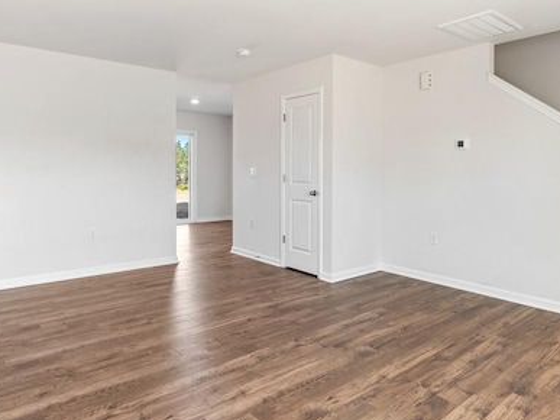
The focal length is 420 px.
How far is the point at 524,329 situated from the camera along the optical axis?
126 inches

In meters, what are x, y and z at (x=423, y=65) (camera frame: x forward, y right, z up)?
(4.40, 1.59, 1.60)

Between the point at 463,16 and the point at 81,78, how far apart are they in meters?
4.07

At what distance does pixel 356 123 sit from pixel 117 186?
9.60 feet

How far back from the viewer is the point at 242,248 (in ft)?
20.1

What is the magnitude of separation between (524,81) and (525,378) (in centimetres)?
337

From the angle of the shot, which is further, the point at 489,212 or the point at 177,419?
the point at 489,212

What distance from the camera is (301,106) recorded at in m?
4.86

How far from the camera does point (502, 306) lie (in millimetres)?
3734

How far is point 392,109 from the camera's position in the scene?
479 cm

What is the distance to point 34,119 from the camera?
4.62 meters

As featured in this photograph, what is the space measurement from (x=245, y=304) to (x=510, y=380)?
7.24ft

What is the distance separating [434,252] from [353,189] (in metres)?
1.12

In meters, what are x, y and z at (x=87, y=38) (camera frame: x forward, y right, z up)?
(4.07, -1.84, 1.66)

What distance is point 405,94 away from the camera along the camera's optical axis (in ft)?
15.2

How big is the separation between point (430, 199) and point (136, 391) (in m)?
3.34

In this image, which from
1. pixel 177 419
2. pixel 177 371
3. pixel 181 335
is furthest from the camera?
pixel 181 335

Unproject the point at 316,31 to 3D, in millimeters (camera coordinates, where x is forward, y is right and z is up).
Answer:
(3634, 332, 1616)

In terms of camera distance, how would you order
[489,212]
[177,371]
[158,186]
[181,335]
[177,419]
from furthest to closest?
[158,186], [489,212], [181,335], [177,371], [177,419]

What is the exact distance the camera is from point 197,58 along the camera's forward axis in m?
4.67

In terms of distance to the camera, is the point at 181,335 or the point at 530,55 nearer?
the point at 181,335

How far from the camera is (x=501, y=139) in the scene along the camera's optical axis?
3.84 meters
